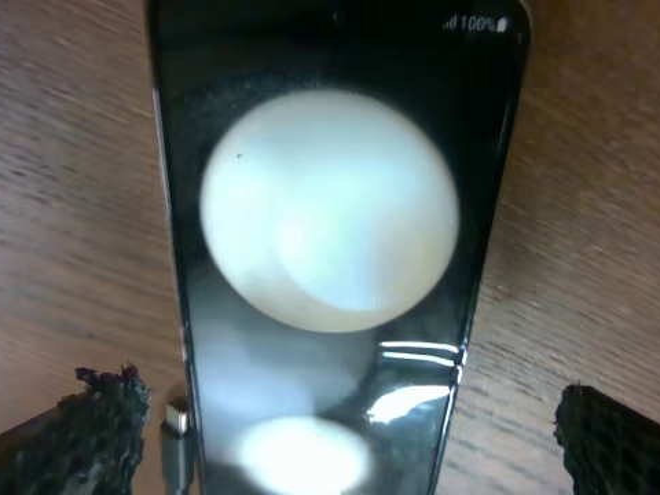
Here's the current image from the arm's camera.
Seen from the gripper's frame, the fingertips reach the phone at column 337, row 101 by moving 0.1 inches left, 2.3 inches up and 0.9 inches forward.
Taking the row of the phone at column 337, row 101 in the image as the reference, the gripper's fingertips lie below it.
